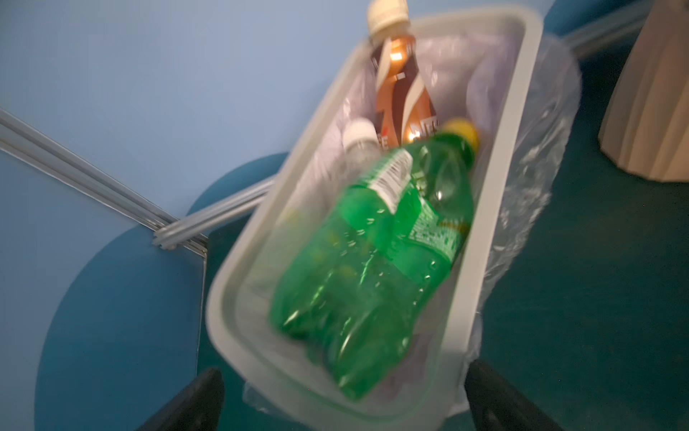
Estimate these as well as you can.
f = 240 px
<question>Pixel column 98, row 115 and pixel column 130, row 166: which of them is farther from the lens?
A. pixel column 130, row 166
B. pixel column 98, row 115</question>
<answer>A</answer>
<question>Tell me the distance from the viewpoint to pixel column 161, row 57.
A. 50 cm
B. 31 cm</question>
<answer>B</answer>
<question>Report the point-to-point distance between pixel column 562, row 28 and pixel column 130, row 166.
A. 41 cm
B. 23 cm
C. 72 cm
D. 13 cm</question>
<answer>C</answer>
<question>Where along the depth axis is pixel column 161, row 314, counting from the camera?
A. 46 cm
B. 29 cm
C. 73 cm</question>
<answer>A</answer>
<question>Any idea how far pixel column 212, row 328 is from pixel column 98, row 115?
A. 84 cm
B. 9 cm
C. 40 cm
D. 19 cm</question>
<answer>C</answer>
